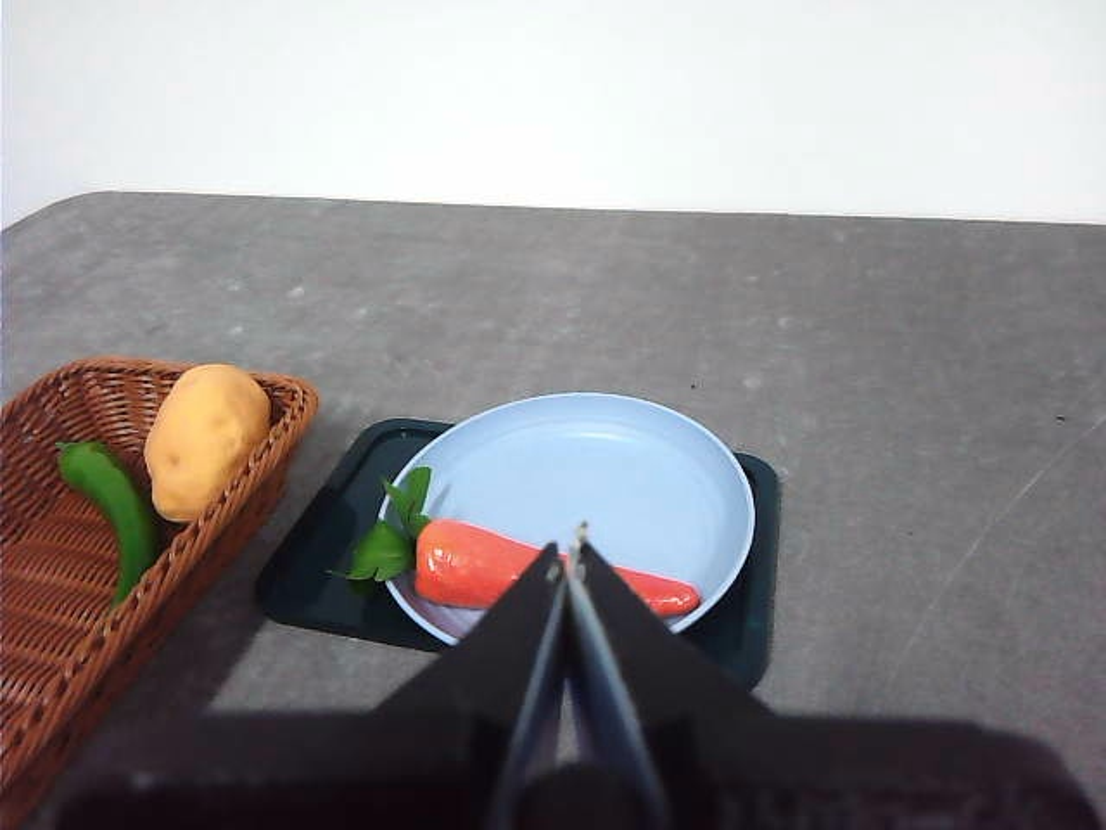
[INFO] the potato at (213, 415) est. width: 5.6 centimetres
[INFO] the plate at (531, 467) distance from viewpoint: 46.5 centimetres
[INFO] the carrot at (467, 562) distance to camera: 37.1 centimetres
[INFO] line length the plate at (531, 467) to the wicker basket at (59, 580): 26.3 centimetres
